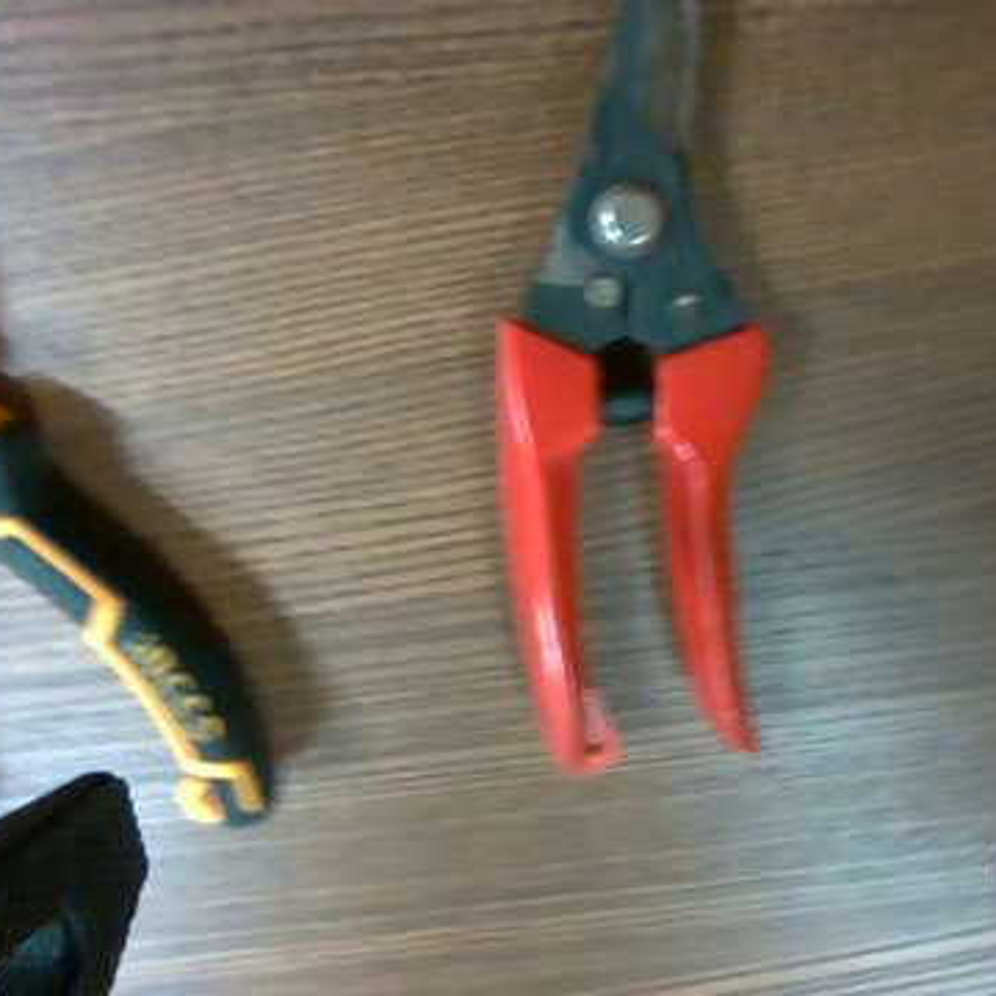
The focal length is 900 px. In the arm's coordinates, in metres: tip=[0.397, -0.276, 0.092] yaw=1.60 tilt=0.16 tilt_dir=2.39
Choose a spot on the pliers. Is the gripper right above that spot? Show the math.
Pliers: pixel (629, 347)
Where the gripper would land: (528, 544)
Offset right in the image ≈ 0.020 m
Offset up in the image ≈ 0.037 m
Image right, in the arm's axes = (cos(yaw), sin(yaw)) = (cos(1.60), sin(1.60)) = (-0.029, 1.000)
Image up, in the arm's axes = (-sin(yaw), cos(yaw)) = (-1.000, -0.029)
Move = offset right × image right + offset up × image up = 0.020 × (-0.029, 1.000) + 0.037 × (-1.000, -0.029) = (-0.038, 0.019) m
New position = tip + move = (0.397, -0.276) + (-0.038, 0.019) = (0.359, -0.257) m
Length of the move = √((-0.038)² + 0.019²) = 0.042 m
Lined up (within 0.02 m)? 0.042 ≥ 0.02, so no
